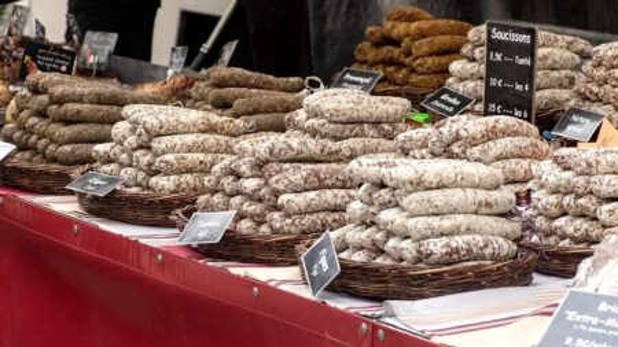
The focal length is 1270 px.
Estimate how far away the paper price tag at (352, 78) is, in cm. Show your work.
Endpoints: (329, 87), (382, 73)
Real span ≈ 20.8 cm
Span in pixels = sqrt((382 - 329)^2 + (87 - 73)^2) = 55 px
Depth = focal length * real span / span in pixels = 1270 * 20.8 / 55 = 480.3 cm
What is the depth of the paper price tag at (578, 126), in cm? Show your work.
Endpoints: (551, 132), (604, 117)
Real span ≈ 16.0 cm
Span in pixels = sqrt((604 - 551)^2 + (132 - 117)^2) = 55 px
Depth = focal length * real span / span in pixels = 1270 * 16.0 / 55 = 369.5 cm
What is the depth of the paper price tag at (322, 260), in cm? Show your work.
Endpoints: (327, 230), (314, 297)
Real span ≈ 14.5 cm
Span in pixels = sqrt((327 - 314)^2 + (297 - 230)^2) = 68 px
Depth = focal length * real span / span in pixels = 1270 * 14.5 / 68 = 270.8 cm
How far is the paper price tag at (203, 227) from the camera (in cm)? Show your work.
Endpoints: (177, 242), (235, 210)
Real span ≈ 16.7 cm
Span in pixels = sqrt((235 - 177)^2 + (242 - 210)^2) = 66 px
Depth = focal length * real span / span in pixels = 1270 * 16.7 / 66 = 321.3 cm
